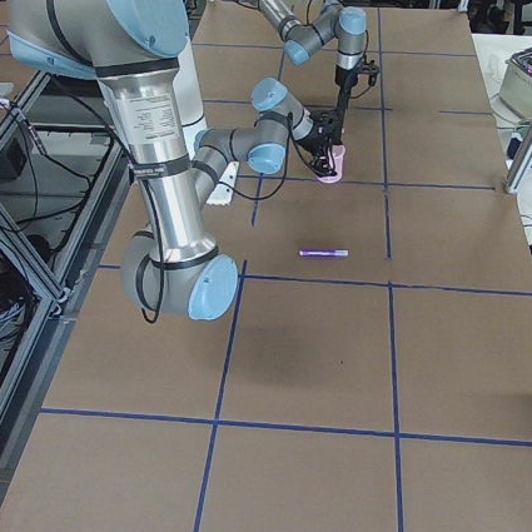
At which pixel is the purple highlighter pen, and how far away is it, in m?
(306, 252), 1.290 m
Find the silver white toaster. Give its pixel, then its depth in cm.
(527, 74), 173.8 cm
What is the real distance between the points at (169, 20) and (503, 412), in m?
0.983
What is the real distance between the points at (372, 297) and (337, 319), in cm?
11.9
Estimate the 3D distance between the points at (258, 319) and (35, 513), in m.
0.615
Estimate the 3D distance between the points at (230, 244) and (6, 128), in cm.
110.4
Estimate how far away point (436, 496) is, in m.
0.936
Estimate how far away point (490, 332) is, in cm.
115.4
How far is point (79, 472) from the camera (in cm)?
96.1
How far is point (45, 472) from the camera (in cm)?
96.4
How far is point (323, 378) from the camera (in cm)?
108.2
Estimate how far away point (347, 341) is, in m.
1.142
